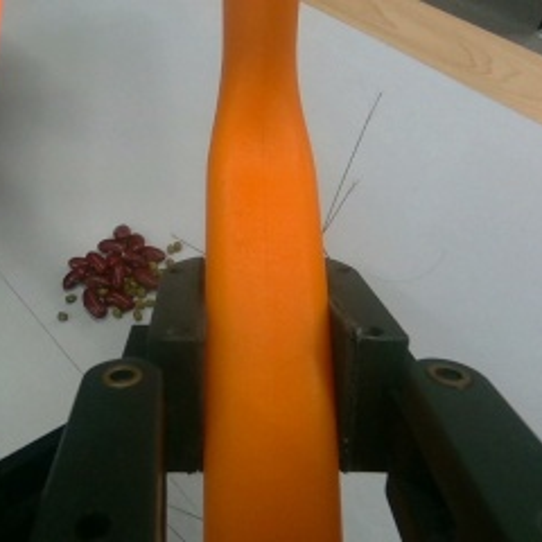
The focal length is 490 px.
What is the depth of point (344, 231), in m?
0.26
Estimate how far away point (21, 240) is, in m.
0.27
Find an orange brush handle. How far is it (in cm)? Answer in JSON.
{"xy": [269, 400], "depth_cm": 8.0}
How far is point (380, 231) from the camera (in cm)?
26.2
